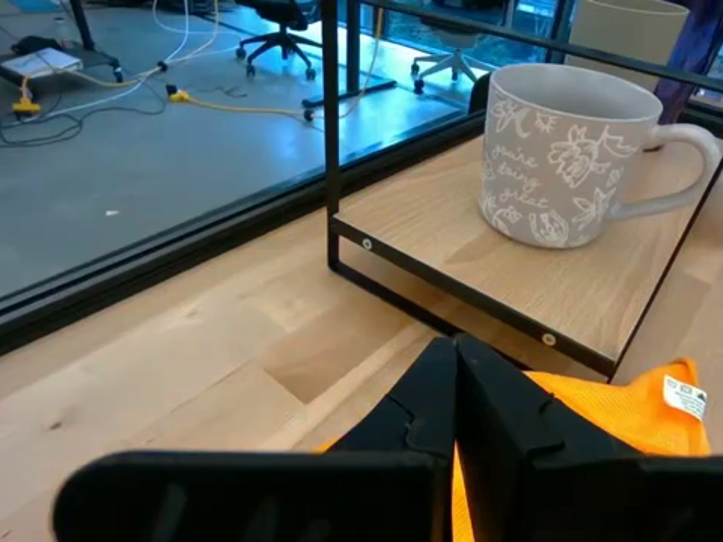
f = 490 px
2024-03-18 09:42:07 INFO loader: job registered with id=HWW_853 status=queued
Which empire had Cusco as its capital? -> Cusco was the capital of the Inca Empire.
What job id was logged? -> The logged job id is HWW_853.
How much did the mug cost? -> Can't tell from the photo.
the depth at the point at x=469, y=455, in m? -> 0.09 metres, roughly.
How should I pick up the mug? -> Grip it by its handle or around its body, keep it upright, and lift it clear of the shelf before moving it away.
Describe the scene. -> A patterned mug stands on a small wooden shelf with a black metal frame, above a light wooden surface. An orange cloth with a white tag lies below, partly behind the black gripper. Through the glass behind, there is a room with wheeled chairs and cables on the floor.
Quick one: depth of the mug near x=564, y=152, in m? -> I'd estimate 0.28 metres.
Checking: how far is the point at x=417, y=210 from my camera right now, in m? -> It's roughly 0.35 metres from the lens.
